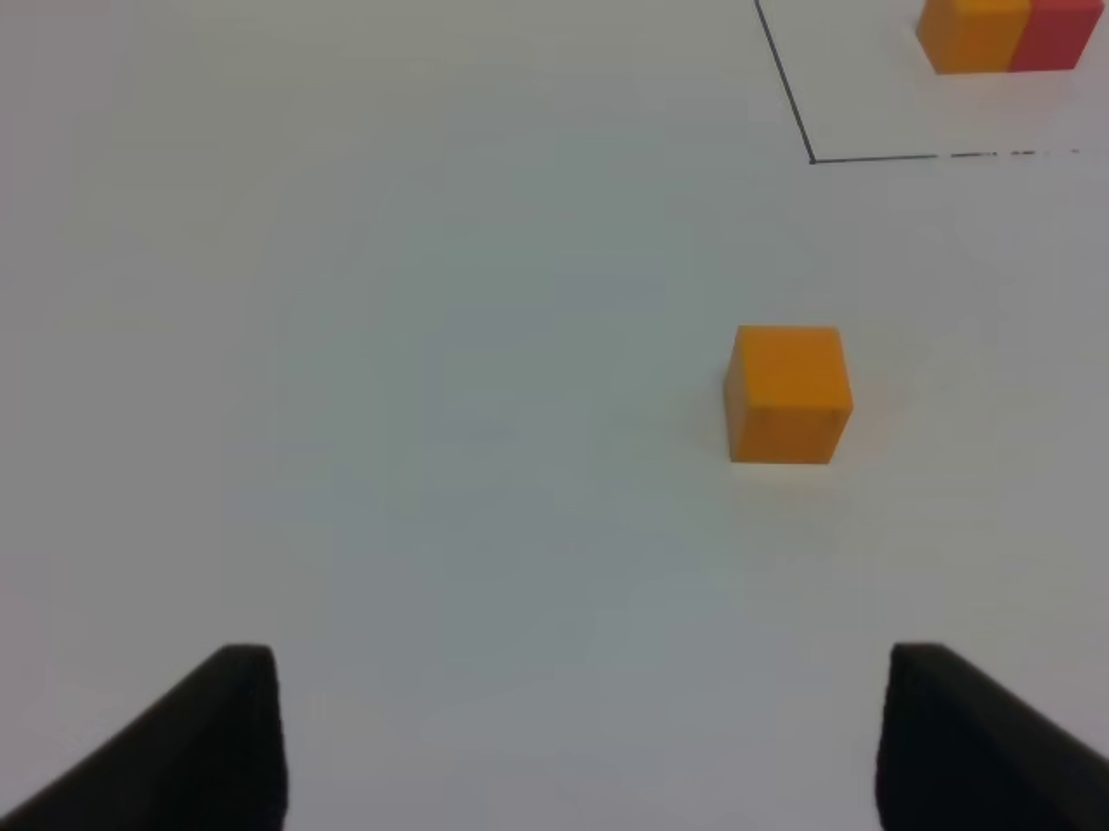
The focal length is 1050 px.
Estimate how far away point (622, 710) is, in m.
0.333
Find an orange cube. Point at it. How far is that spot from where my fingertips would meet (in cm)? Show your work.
Where the fingertips would meet: at (592, 677), depth: about 12.4 cm
Orange cube: at (787, 390), depth: about 36.8 cm
Forward = object depth - fingertip depth = 36.8 - 12.4 = 24.4 cm
Right of the fingertips: about 7.5 cm
Down from the fingertips: about -4.1 cm
Distance = sqrt(forward^2 + right^2 + down^2) = sqrt(24.4^2 + 7.5^2 + (-4.1)^2) = 25.9 cm
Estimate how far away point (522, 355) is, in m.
0.427
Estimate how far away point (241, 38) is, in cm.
55.4
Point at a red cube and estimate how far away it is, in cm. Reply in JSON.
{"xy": [1045, 35], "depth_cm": 54.9}
